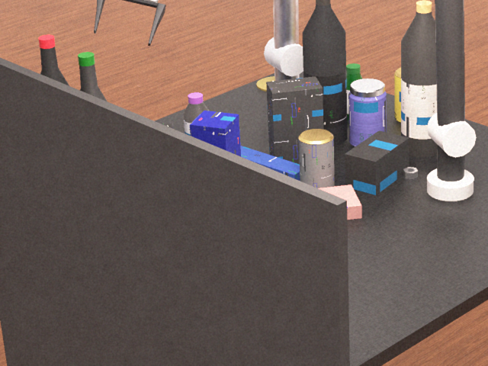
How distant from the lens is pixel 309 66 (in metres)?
2.733

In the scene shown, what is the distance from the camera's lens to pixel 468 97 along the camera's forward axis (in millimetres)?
4985

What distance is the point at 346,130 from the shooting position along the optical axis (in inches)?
110.80

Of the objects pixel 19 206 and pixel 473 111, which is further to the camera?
pixel 473 111

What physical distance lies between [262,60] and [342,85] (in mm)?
2693

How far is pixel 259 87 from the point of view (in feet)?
10.148

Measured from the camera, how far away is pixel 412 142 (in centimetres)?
272.3

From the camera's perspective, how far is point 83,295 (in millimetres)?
2540

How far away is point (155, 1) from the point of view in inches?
110.00

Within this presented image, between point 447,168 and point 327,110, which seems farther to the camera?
point 327,110

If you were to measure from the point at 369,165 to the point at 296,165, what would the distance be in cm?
15.0

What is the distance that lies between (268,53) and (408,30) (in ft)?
1.372

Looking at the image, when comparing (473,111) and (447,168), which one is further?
(473,111)

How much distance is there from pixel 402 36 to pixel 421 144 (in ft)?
9.672

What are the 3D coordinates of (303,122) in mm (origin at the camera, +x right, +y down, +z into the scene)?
(117, -120, 2684)

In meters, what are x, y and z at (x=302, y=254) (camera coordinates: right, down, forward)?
(0.087, 0.106, 2.006)

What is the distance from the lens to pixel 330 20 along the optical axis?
2698 millimetres
